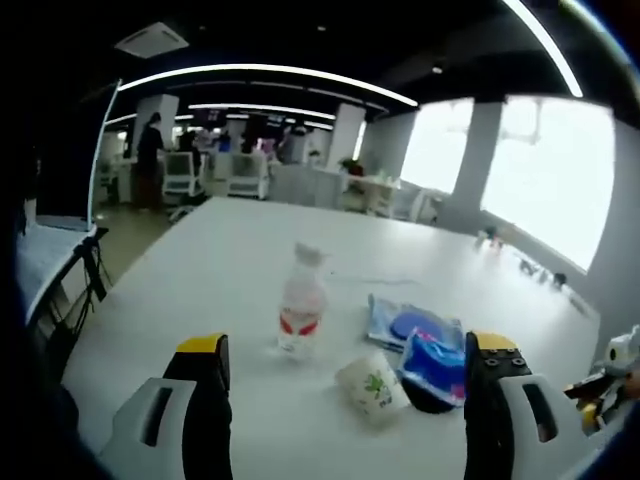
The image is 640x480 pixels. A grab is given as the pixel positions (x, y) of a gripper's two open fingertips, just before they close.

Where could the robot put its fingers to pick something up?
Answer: [[271, 267], [343, 279]]

